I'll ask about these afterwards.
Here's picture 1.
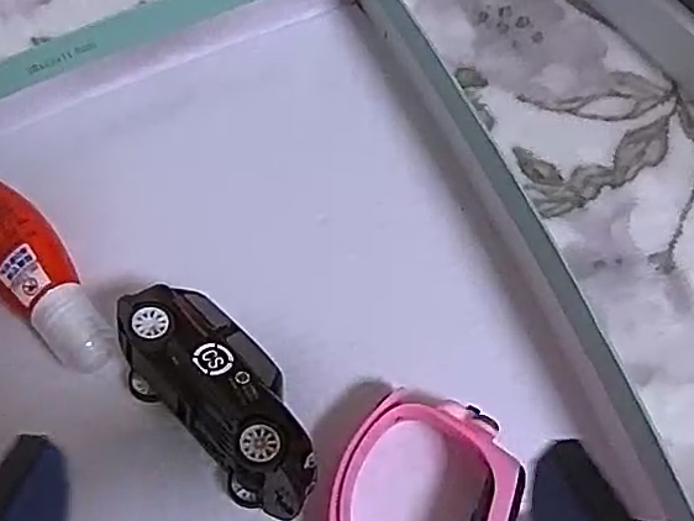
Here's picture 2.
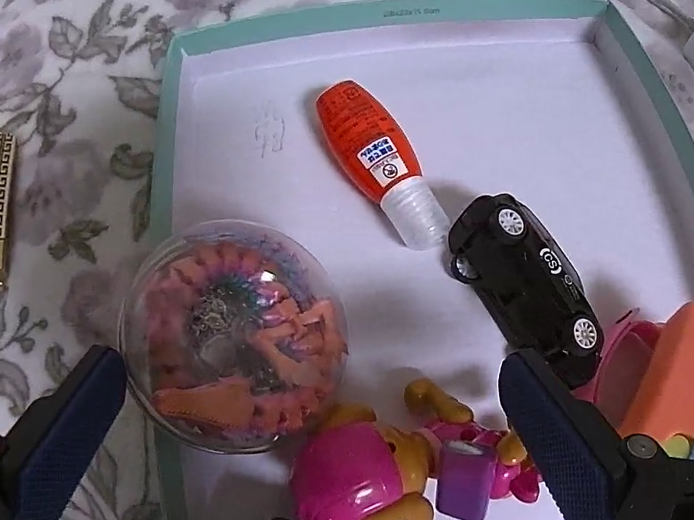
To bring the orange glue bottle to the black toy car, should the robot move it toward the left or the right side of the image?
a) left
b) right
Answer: b) right
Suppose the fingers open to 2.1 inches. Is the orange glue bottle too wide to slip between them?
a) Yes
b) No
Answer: b) No
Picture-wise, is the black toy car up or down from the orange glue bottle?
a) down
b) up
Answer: a) down
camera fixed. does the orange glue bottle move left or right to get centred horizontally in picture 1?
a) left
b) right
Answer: b) right
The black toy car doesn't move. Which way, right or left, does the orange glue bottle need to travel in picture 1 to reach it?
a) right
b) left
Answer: a) right
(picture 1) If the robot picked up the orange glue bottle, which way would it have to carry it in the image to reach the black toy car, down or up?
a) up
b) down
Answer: b) down
